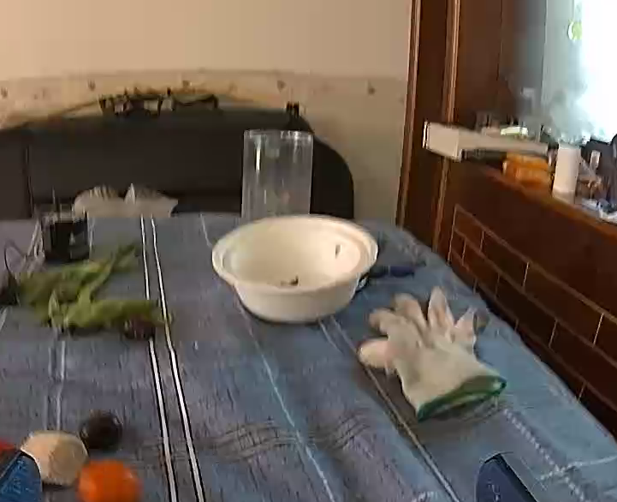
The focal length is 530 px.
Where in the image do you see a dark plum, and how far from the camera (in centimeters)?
(100, 430), 28.2 centimeters

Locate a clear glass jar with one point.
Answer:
[275, 173]

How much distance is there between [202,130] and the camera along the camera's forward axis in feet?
4.623

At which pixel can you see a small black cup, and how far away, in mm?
[65, 236], 560 mm

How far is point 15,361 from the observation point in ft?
1.140

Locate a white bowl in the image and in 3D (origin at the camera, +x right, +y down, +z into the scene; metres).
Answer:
(294,268), at (-0.014, 0.018, 0.531)

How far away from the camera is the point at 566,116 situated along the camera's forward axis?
110.5 centimetres

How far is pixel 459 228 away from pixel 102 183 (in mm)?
925

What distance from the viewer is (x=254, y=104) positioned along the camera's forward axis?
1.601m

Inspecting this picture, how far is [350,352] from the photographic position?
0.421 meters

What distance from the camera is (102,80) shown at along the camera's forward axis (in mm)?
1497

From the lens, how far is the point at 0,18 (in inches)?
53.52

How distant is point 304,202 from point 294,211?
0.015 m

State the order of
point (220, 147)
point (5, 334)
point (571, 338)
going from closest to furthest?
point (5, 334), point (571, 338), point (220, 147)

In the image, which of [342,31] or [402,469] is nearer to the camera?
[402,469]

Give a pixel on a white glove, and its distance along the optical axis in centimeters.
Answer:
[429,349], 38.6 centimeters

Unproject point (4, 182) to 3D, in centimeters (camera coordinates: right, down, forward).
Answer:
(-82.7, -20.7, 126.7)

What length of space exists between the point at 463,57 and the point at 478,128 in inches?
8.91

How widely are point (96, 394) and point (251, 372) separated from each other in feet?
0.361

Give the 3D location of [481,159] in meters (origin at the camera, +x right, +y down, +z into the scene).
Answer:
(0.345, -0.184, 0.999)

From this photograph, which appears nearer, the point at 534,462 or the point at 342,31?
the point at 534,462

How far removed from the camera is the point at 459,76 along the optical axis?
1187mm
